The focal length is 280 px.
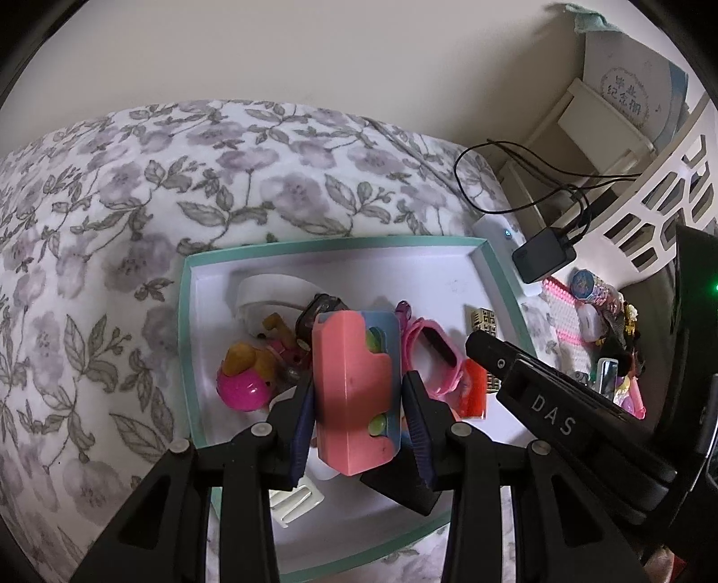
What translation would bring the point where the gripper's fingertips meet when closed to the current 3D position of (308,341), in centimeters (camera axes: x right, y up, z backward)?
(-2.7, 1.7, -1.9)

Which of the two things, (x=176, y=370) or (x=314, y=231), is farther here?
(x=314, y=231)

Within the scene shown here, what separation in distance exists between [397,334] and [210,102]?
0.431 meters

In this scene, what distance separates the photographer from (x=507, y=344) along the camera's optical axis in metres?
0.140

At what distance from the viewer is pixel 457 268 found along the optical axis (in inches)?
11.05

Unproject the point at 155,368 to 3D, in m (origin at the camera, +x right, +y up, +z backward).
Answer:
(-0.147, -0.043, -0.157)

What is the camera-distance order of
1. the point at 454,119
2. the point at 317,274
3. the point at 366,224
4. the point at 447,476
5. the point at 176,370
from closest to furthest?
the point at 447,476, the point at 176,370, the point at 317,274, the point at 366,224, the point at 454,119

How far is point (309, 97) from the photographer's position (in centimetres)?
32.8

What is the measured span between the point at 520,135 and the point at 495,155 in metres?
0.080

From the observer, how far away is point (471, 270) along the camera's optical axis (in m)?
0.288

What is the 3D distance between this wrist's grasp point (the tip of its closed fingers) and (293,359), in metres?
0.052

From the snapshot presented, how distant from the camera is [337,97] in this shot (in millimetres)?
333

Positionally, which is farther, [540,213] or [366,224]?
[540,213]

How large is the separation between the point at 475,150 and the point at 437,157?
0.512 ft

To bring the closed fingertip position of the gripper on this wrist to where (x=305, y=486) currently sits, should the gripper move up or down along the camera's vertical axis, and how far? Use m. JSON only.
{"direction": "down", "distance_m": 0.058}

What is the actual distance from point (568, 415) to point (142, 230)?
30.9 cm

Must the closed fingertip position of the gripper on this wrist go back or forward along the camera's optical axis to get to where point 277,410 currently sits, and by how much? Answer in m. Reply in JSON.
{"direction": "back", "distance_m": 0.040}

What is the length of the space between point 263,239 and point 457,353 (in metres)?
0.190

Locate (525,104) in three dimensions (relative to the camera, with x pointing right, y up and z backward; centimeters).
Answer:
(32.1, 39.1, -34.5)

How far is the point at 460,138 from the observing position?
42.7 centimetres

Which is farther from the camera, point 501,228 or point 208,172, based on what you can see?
point 501,228

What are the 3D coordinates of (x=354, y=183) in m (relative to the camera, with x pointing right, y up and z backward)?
(-0.003, 0.140, -0.286)

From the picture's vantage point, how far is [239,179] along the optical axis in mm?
242

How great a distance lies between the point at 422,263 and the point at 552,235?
146mm

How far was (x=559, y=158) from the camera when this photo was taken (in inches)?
15.93

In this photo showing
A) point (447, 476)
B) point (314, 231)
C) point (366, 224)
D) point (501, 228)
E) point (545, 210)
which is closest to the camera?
point (447, 476)

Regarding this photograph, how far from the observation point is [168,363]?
162mm
